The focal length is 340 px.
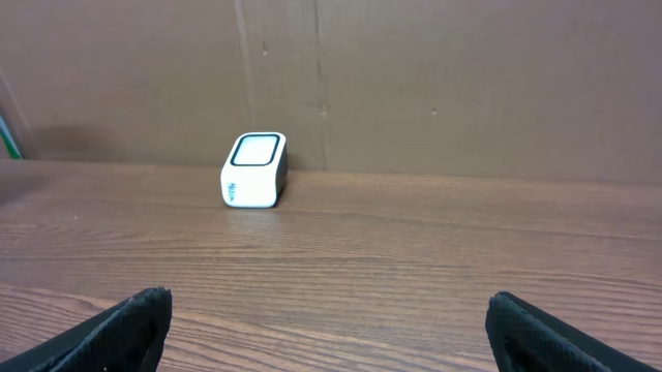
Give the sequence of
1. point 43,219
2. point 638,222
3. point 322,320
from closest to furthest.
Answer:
point 322,320 < point 638,222 < point 43,219

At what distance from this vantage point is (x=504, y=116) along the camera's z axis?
544 mm

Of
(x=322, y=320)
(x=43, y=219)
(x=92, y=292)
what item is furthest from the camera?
(x=43, y=219)

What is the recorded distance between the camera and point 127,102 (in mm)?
707

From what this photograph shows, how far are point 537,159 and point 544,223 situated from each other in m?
0.154

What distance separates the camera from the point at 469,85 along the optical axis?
537 mm

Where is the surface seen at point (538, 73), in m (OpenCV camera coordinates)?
(0.320, -0.169, 0.506)

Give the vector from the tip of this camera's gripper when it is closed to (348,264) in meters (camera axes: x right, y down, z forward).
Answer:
(0.024, 0.059, 0.305)

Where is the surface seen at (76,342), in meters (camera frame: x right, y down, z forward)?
(-0.048, 0.030, 0.063)

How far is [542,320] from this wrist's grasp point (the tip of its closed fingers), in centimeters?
5.2

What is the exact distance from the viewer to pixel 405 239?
44.0cm

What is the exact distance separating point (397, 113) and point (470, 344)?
0.394 metres

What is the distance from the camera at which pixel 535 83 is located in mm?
513

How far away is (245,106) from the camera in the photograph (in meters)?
0.645

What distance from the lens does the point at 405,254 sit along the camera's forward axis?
410 mm

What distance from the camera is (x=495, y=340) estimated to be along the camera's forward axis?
0.090m

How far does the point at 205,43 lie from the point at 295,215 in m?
0.364

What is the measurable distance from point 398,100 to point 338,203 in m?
0.204

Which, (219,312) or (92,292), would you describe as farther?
(92,292)

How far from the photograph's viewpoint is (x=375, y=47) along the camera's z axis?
21.42 inches

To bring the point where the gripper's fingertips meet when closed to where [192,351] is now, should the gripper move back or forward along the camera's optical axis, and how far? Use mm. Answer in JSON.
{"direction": "forward", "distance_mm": 205}

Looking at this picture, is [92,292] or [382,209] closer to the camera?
[92,292]

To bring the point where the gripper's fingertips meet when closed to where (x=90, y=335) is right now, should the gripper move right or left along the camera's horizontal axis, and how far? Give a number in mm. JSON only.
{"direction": "left", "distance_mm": 47}

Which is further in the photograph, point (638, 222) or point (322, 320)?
point (638, 222)

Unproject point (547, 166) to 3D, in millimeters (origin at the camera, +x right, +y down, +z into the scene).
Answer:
(371, -30, 562)

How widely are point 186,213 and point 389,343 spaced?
1.255 feet

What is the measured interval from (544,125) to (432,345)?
42.6 cm
